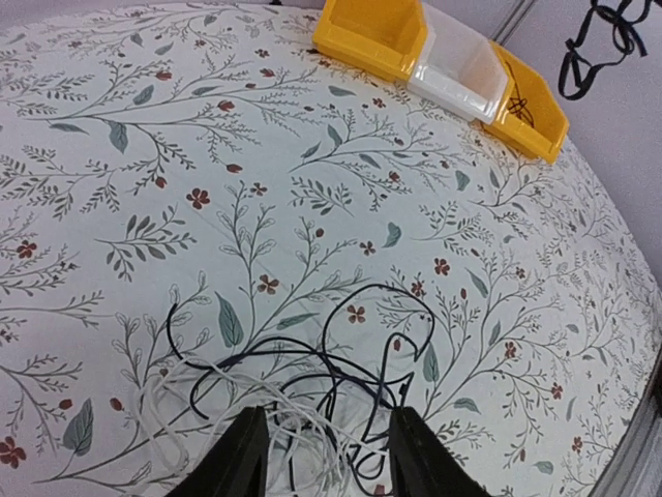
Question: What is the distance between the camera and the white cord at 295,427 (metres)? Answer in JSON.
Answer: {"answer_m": 0.185}

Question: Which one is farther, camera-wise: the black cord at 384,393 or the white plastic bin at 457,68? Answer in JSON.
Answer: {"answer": "white plastic bin"}

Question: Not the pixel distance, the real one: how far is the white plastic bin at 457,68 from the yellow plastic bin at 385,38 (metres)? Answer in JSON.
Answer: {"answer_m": 0.128}

